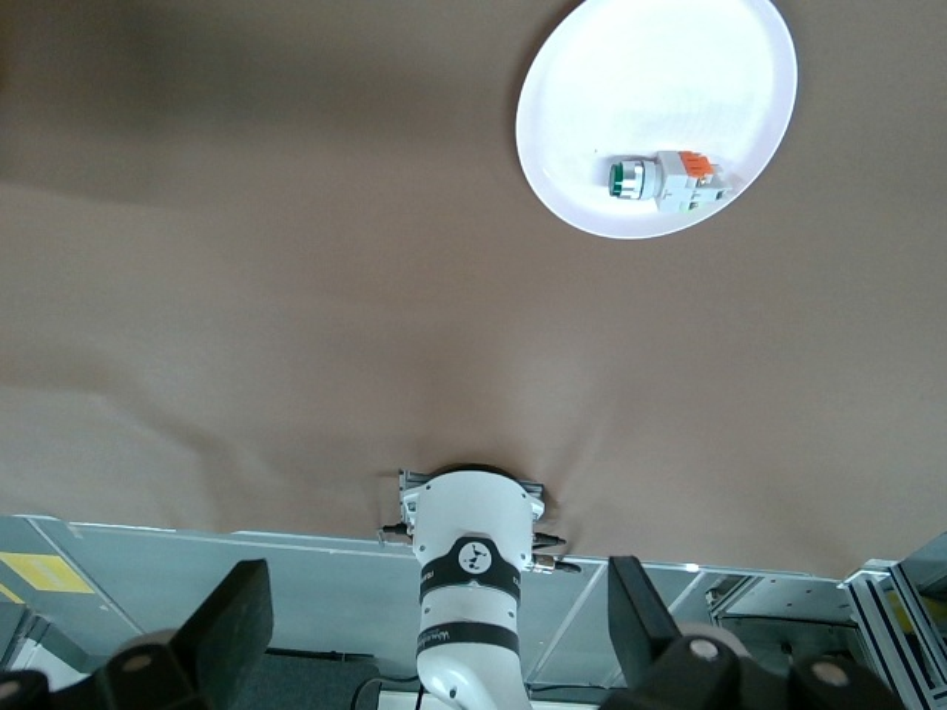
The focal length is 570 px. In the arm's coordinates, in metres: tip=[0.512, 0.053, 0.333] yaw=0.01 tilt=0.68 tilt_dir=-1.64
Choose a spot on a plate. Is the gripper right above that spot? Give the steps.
Plate: pixel (637, 77)
Spot straight below the gripper: (485, 103)
Error right in the image ~ 0.101 m
Error up in the image ~ 0.020 m
Image right, in the arm's axes = (cos(yaw), sin(yaw)) = (cos(0.01), sin(0.01)) = (1.000, 0.010)
Image up, in the arm's axes = (-sin(yaw), cos(yaw)) = (-0.010, 1.000)
Move = error right * image right + error up * image up = 0.101 * (1.000, 0.010) + 0.020 * (-0.010, 1.000) = (0.101, 0.021) m
New position = tip + move = (0.512, 0.053) + (0.101, 0.021) = (0.613, 0.074) m
Length of the move = sqrt(0.101**2 + 0.021**2) = 0.103 m
Lined up (within 0.02 m)? 0.103 >= 0.02, so no
